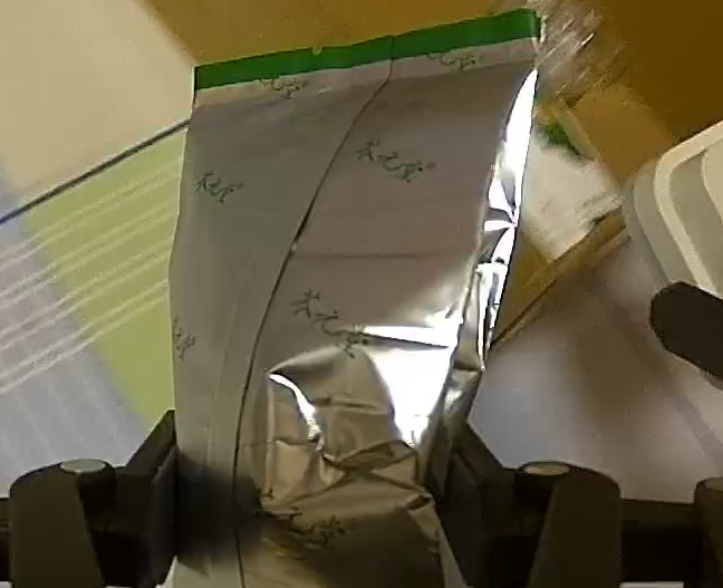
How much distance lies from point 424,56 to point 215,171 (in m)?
0.04

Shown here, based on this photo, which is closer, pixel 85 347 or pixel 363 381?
pixel 363 381

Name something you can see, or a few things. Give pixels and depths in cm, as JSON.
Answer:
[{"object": "silver foil pouch", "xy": [357, 234], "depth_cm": 13.3}]

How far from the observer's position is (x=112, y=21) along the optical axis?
42.4 cm

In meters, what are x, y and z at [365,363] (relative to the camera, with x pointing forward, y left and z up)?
(0.128, -0.001, -0.011)

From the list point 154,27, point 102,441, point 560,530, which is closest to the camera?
point 560,530

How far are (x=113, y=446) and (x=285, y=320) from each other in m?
0.24

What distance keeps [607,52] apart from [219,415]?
16.09 inches

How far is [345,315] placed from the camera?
0.13 meters

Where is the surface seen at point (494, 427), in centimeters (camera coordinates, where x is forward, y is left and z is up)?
(38.1, -6.2, -6.2)

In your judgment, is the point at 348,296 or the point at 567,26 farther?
the point at 567,26

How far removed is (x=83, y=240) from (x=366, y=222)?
277 mm

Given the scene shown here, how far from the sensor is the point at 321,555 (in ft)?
0.41

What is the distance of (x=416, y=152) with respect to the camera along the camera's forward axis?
0.439 feet

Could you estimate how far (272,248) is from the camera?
137 mm

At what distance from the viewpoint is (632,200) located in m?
0.20

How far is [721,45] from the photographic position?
15.68 inches

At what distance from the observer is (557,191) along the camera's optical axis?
394mm
